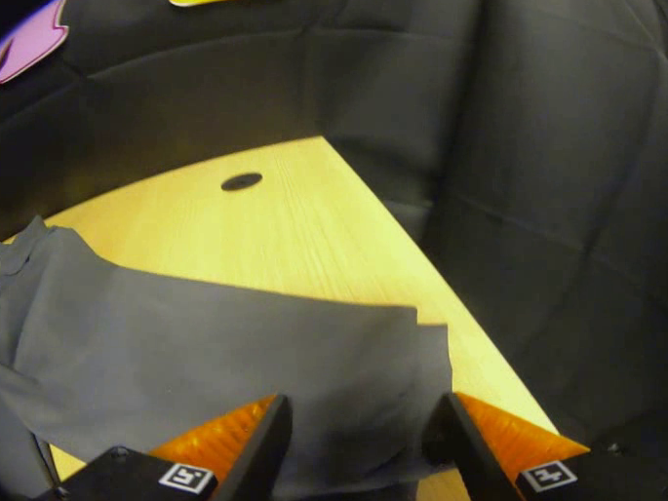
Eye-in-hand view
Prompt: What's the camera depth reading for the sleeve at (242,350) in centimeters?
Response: Roughly 17.2 centimetres.

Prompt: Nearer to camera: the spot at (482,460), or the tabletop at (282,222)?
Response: The spot at (482,460).

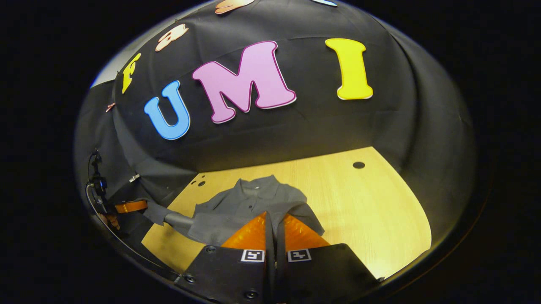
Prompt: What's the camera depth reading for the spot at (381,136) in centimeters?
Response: Roughly 49.7 centimetres.

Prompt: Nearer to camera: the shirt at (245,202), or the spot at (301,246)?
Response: The spot at (301,246).

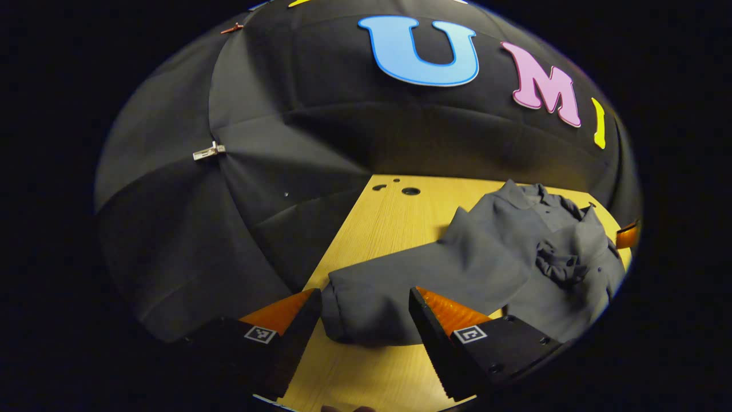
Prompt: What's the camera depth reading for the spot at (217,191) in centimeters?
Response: Roughly 38.9 centimetres.

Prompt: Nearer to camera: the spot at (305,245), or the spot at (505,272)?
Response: The spot at (505,272).

